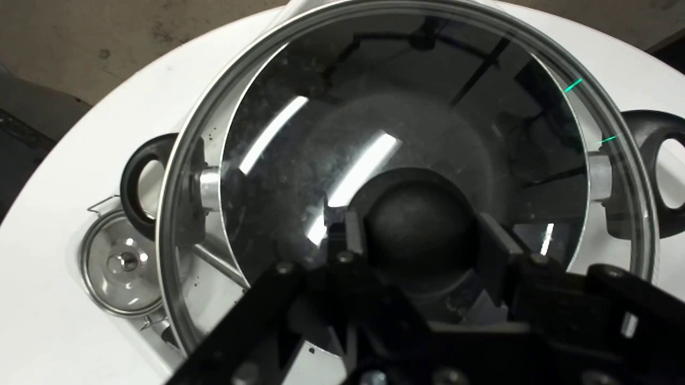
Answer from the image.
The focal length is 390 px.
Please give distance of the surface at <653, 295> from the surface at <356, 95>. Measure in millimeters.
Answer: 155 mm
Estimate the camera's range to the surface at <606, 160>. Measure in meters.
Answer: 0.209 m
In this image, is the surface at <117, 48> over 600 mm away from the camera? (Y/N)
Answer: Y
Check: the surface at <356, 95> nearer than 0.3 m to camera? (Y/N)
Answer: Y
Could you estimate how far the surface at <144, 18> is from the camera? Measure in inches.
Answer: 50.7 in
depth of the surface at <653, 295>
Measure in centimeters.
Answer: 10.7 cm
